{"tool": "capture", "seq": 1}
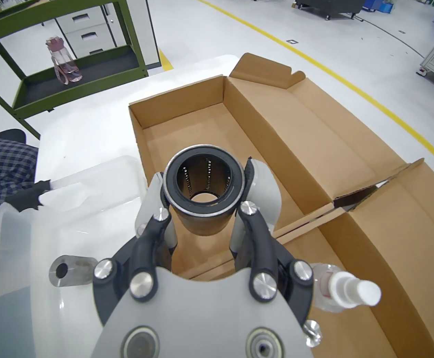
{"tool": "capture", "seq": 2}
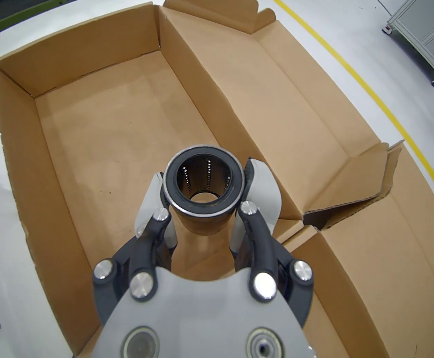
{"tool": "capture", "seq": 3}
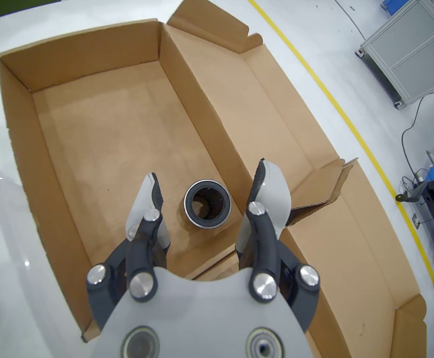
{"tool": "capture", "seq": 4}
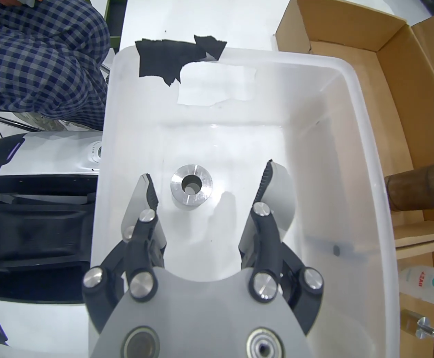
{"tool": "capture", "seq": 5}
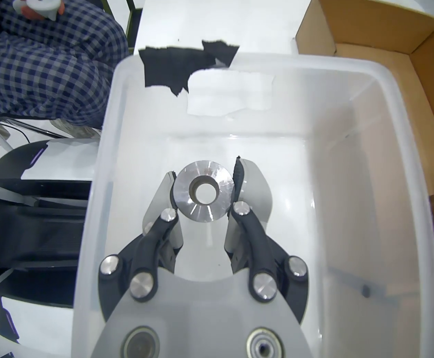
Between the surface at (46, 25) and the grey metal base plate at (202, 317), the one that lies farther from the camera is the surface at (46, 25).
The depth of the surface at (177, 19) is ten inches.
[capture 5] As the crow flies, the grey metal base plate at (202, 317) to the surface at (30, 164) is twenty-five inches.
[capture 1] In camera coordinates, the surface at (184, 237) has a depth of ten inches.
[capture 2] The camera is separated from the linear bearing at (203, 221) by four inches.
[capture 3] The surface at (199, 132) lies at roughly ten inches from the camera.
